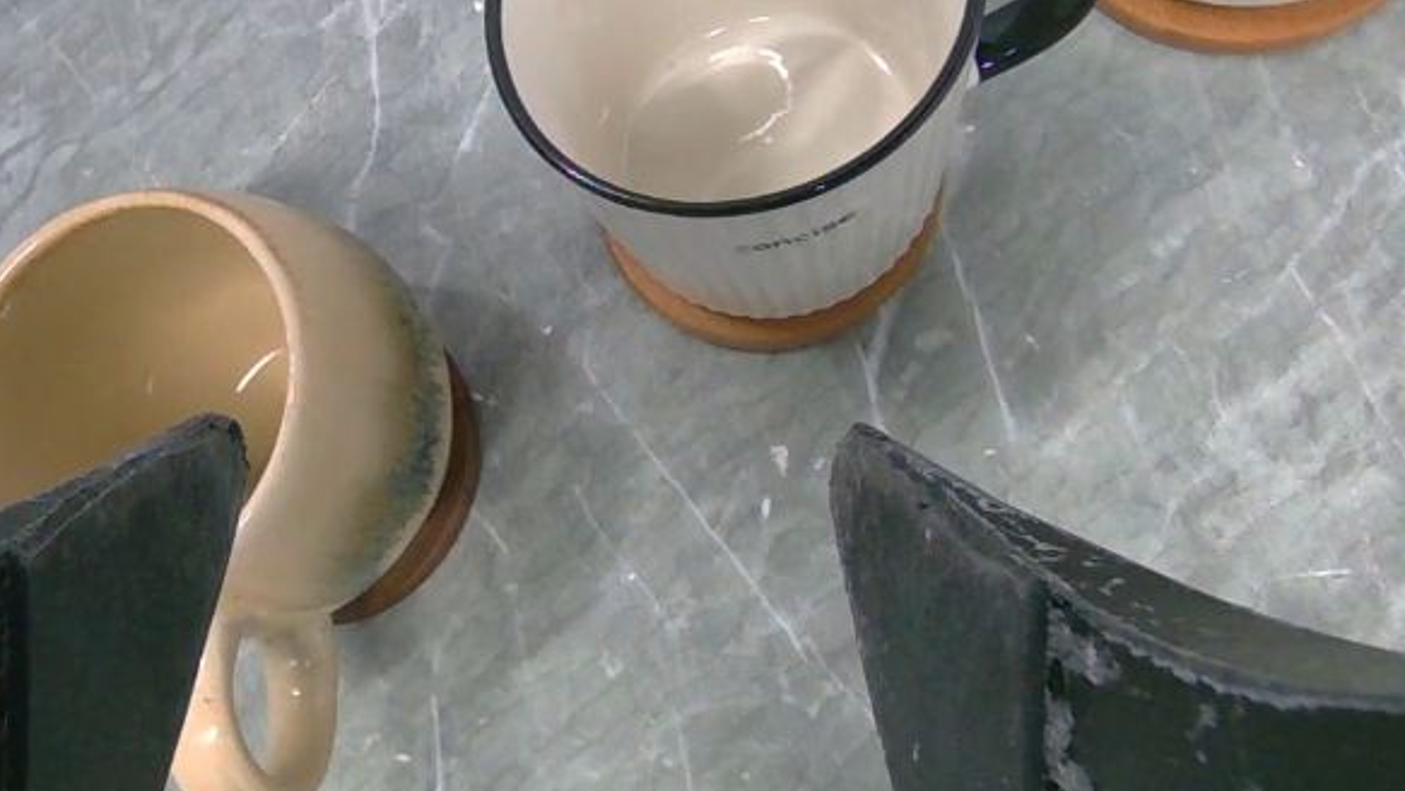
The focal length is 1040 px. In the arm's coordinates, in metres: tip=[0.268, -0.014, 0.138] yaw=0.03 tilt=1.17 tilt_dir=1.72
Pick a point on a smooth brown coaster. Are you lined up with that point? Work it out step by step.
Smooth brown coaster: at (1273, 10)
Going straight down, the gripper lands at: (684, 509)
Gap right in the picture ≈ 0.149 m
Gap up in the picture ≈ 0.116 m
Picture right, in the arm's axes = (cos(yaw), sin(yaw)) = (cos(0.03), sin(0.03)) = (1.000, 0.030)
Picture up, in the arm's axes = (-sin(yaw), cos(yaw)) = (-0.030, 1.000)
Move = gap right × picture right + gap up × picture up = 0.149 × (1.000, 0.030) + 0.116 × (-0.030, 1.000) = (0.146, 0.120) m
New position = tip + move = (0.268, -0.014) + (0.146, 0.120) = (0.414, 0.106) m
Length of the move = √(0.146² + 0.120²) = 0.189 m
Lined up (within 0.02 m)? 0.189 ≥ 0.02, so no
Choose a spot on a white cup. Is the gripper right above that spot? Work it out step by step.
White cup: at (750, 44)
Going straight down, the gripper lands at: (684, 509)
Gap right in the picture ≈ 0.026 m
Gap up in the picture ≈ 0.103 m
Picture right, in the arm's axes = (cos(yaw), sin(yaw)) = (cos(0.03), sin(0.03)) = (1.000, 0.030)
Picture up, in the arm's axes = (-sin(yaw), cos(yaw)) = (-0.030, 1.000)
Move = gap right × picture right + gap up × picture up = 0.026 × (1.000, 0.030) + 0.103 × (-0.030, 1.000) = (0.023, 0.104) m
New position = tip + move = (0.268, -0.014) + (0.023, 0.104) = (0.291, 0.090) m
Length of the move = √(0.023² + 0.104²) = 0.107 m
Lined up (within 0.02 m)? 0.107 ≥ 0.02, so no
